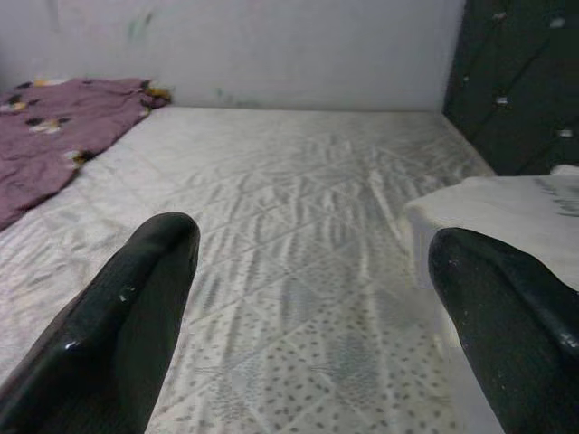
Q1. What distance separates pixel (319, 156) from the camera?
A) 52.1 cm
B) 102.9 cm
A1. B

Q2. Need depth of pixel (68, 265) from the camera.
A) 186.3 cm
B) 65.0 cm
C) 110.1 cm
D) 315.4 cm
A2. B

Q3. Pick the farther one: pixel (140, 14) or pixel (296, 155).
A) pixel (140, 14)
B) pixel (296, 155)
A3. A

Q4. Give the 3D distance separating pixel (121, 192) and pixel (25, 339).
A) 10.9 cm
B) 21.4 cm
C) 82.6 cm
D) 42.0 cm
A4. D

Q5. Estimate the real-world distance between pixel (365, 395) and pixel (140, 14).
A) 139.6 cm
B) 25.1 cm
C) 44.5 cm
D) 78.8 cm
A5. A

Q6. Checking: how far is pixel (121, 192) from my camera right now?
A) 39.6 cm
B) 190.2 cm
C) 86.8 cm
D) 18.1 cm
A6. C

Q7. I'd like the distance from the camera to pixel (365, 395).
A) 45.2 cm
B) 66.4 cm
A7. A

